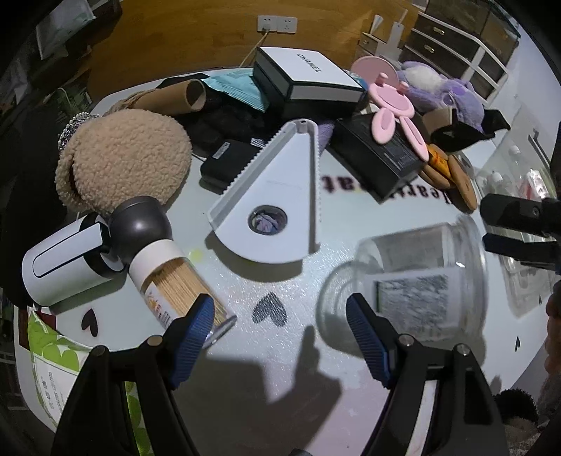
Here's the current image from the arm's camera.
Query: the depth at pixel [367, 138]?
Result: I'd estimate 20.4 centimeters.
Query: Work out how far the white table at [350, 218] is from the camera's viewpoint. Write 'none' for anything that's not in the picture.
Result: It's 21.3 centimeters away.
